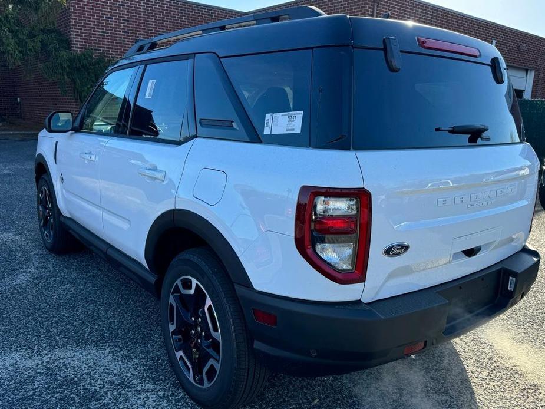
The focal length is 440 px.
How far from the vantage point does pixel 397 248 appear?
1.80m

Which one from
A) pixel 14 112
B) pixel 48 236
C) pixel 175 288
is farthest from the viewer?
pixel 14 112

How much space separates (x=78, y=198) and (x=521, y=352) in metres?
3.51

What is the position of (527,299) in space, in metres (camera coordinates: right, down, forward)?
(2.19, 0.81, 3.79)

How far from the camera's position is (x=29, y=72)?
1484 centimetres

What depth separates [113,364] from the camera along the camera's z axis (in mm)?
2695

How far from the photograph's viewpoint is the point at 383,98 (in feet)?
6.21

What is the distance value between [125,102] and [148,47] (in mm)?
474

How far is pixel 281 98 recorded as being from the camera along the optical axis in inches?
77.7

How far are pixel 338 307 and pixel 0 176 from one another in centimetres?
927

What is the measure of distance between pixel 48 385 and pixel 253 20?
7.62ft

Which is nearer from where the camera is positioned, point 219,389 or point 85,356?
point 219,389

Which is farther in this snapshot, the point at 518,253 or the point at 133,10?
the point at 133,10

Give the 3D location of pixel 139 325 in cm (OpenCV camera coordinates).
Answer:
(-96, 87, 317)

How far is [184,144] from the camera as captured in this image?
240cm

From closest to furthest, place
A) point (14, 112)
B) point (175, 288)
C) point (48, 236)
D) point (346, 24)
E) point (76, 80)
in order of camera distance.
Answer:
point (346, 24)
point (175, 288)
point (48, 236)
point (76, 80)
point (14, 112)

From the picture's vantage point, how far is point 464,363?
2.79 meters

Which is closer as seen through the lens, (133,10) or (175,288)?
(175,288)

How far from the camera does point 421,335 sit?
73.6 inches

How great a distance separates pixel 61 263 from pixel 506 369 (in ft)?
12.8

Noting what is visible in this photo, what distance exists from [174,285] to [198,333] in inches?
11.7

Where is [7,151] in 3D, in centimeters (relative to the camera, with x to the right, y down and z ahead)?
(-744, -150, 1234)

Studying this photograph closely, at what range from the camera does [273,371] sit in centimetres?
204
